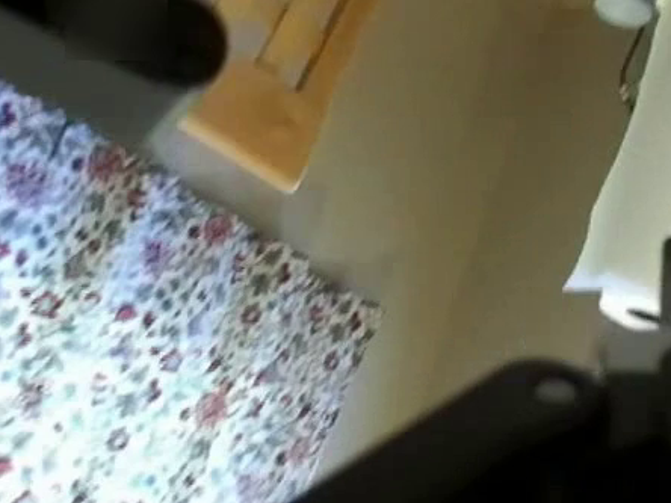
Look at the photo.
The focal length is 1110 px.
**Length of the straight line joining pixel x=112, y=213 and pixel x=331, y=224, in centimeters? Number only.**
47.9

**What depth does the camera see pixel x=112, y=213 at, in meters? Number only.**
1.825

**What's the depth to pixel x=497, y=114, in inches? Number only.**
95.3

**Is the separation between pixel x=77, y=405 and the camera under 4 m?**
yes

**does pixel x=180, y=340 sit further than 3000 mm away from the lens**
no

